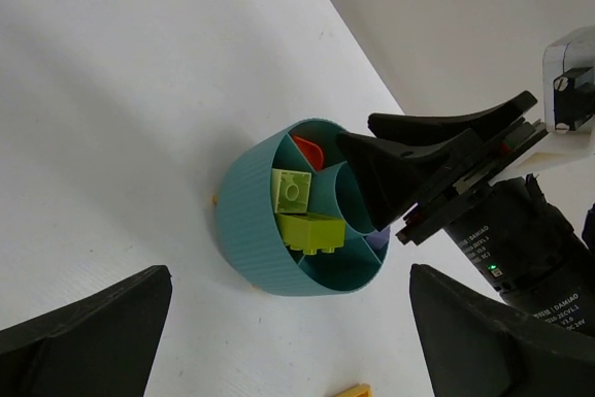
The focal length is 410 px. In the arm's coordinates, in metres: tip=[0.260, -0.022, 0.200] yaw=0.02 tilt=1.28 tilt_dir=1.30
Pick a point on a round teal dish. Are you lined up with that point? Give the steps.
Round teal dish: pixel (255, 250)
Spot straight below the gripper: (106, 306)
Gap right in the picture ~ 0.083 m
Gap up in the picture ~ 0.043 m
Picture right, in the arm's axes = (cos(yaw), sin(yaw)) = (cos(0.02), sin(0.02)) = (1.000, 0.020)
Picture up, in the arm's axes = (-sin(yaw), cos(yaw)) = (-0.020, 1.000)
Move = gap right * picture right + gap up * picture up = 0.083 * (1.000, 0.020) + 0.043 * (-0.020, 1.000) = (0.082, 0.045) m
Target = tip + move = (0.260, -0.022) + (0.082, 0.045) = (0.342, 0.023) m
Distance to move = sqrt(0.082**2 + 0.045**2) = 0.094 m
Lined up (within 0.02 m)? 0.094 >= 0.02, so no
